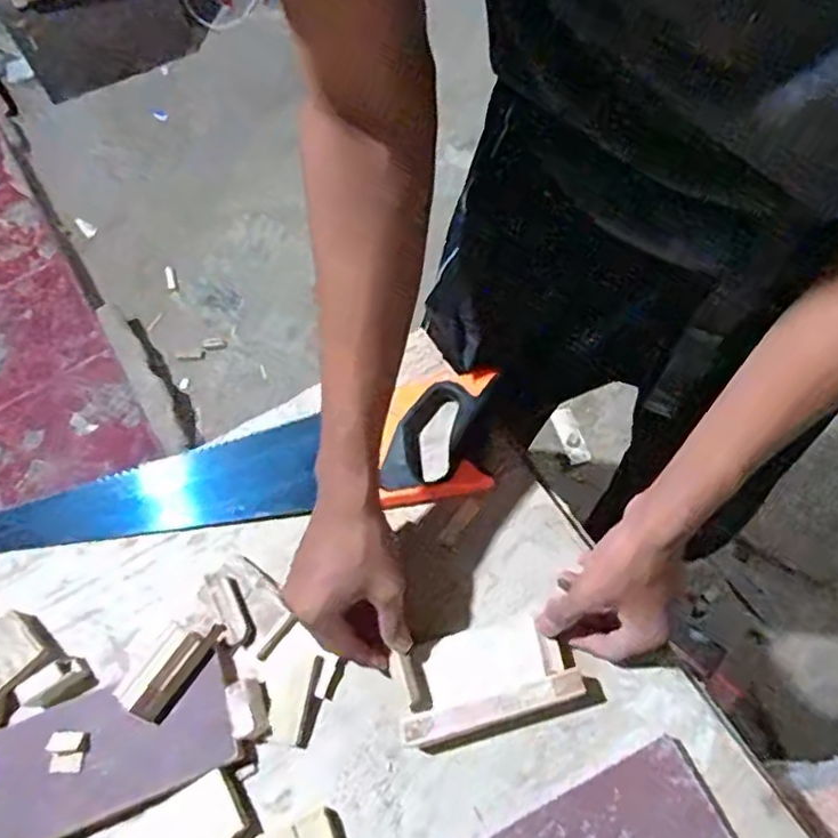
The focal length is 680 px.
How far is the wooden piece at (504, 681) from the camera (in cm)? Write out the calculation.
Endpoints: (399, 730), (580, 669)
Physical size ~ 14.6 cm
Size in the image = sqrt((580 - 399)**2 + (730 - 669)**2) = 191 px
Depth = focal length * physical size / size in the image = 680 * 14.6 / 191 = 52.0 cm
